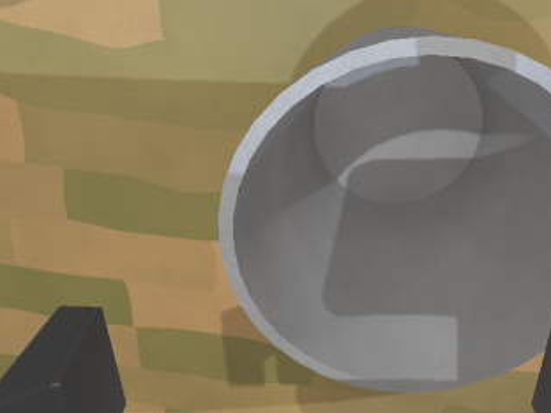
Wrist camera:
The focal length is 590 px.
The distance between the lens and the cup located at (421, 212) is 186 millimeters.
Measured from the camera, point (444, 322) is 147 millimeters away.
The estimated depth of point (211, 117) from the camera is 192 millimeters.
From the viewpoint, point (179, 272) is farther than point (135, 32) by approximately 37 millimeters.
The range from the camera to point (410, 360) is 140 millimeters.
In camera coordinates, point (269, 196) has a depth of 145 millimeters.
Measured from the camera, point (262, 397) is 244 millimeters away.
